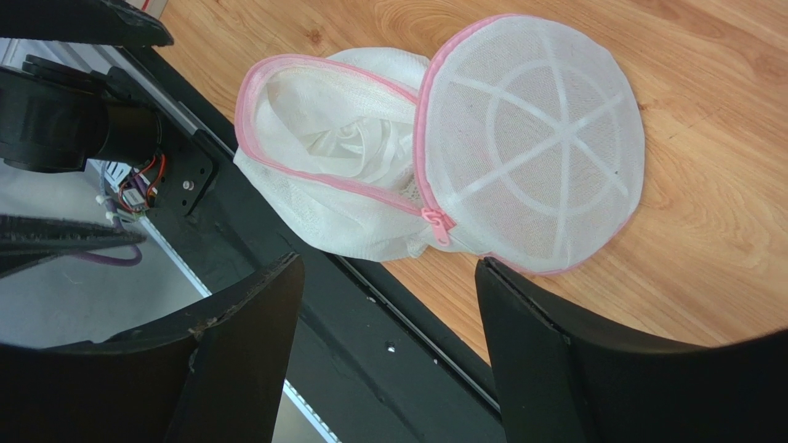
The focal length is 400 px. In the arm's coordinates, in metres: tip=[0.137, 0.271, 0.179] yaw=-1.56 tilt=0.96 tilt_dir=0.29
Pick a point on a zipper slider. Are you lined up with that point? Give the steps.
Zipper slider: at (433, 216)
Spot straight below the gripper: (449, 252)
Offset right in the image ~ -0.002 m
Offset up in the image ~ 0.021 m
Image right, in the arm's axes = (cos(yaw), sin(yaw)) = (cos(-1.56), sin(-1.56)) = (0.011, -1.000)
Image up, in the arm's axes = (-sin(yaw), cos(yaw)) = (1.000, 0.011)
Move = offset right * image right + offset up * image up = -0.002 * (0.011, -1.000) + 0.021 * (1.000, 0.011) = (0.021, 0.002) m
New position = tip + move = (0.137, 0.271) + (0.021, 0.002) = (0.158, 0.273) m
Length of the move = sqrt(0.021**2 + 0.002**2) = 0.021 m
Lined up (within 0.02 m)? 0.021 >= 0.02, so no
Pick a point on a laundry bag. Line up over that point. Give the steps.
Laundry bag: at (469, 151)
Spot straight below the gripper: (449, 252)
Offset right in the image ~ 0.017 m
Offset up in the image ~ 0.056 m
Image right, in the arm's axes = (cos(yaw), sin(yaw)) = (cos(-1.56), sin(-1.56)) = (0.011, -1.000)
Image up, in the arm's axes = (-sin(yaw), cos(yaw)) = (1.000, 0.011)
Move = offset right * image right + offset up * image up = 0.017 * (0.011, -1.000) + 0.056 * (1.000, 0.011) = (0.056, -0.016) m
New position = tip + move = (0.137, 0.271) + (0.056, -0.016) = (0.193, 0.255) m
Length of the move = sqrt(0.056**2 + (-0.016)**2) = 0.058 m
Lined up before moving (within 0.02 m)? 0.058 >= 0.02, so no
